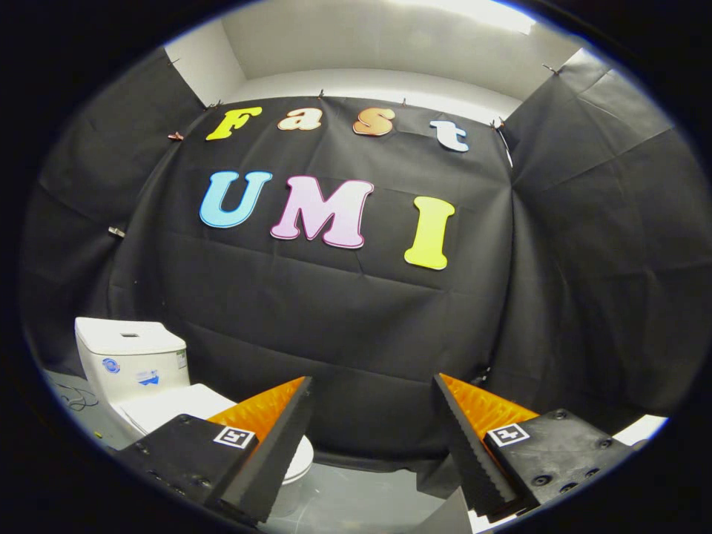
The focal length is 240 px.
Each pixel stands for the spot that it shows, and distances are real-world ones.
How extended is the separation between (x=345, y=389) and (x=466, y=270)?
2.008ft

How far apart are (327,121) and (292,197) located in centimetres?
48.5

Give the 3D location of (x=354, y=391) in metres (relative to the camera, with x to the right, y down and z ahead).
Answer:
(-0.014, 0.459, 0.692)

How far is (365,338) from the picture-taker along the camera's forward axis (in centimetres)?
73.0

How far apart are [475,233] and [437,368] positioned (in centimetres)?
56.1

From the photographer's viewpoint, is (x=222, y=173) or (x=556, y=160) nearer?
(x=556, y=160)

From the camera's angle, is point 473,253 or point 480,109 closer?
point 473,253

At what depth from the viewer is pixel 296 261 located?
0.794 m

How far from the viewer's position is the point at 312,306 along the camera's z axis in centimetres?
75.7

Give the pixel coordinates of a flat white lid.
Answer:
(180,408)

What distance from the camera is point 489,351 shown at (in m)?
0.722

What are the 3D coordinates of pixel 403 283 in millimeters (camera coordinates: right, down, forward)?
(150, 61, 766)

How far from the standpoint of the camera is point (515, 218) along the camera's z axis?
0.795m

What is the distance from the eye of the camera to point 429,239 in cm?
79.9

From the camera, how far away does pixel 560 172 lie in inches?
21.80

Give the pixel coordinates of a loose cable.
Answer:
[76,401]

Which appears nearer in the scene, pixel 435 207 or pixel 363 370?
pixel 363 370

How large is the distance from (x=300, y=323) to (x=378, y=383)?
1.101 ft

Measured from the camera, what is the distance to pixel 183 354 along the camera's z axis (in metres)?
0.494
